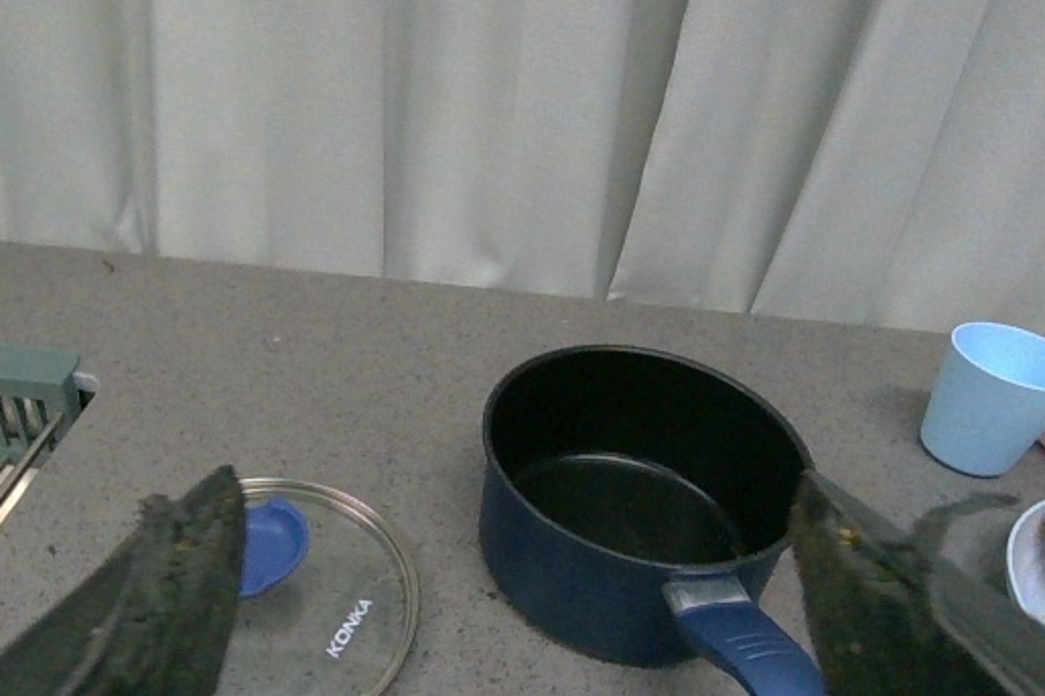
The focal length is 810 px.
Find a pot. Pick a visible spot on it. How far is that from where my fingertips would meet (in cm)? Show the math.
Where the fingertips would meet: at (518, 494), depth ≈ 10.2 cm
Pot: at (646, 475), depth ≈ 51.4 cm
Ahead = object depth − fingertip depth = 51.4 − 10.2 = 41.2 cm
Right of the fingertips ≈ 12.3 cm
Down from the fingertips ≈ 6.3 cm
Total distance = √(ahead² + right² + down²) = √(41.2² + 12.3² + 6.3²) = 43.5 cm
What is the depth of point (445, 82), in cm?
62.3
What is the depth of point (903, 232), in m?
0.665
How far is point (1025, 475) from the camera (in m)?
0.550
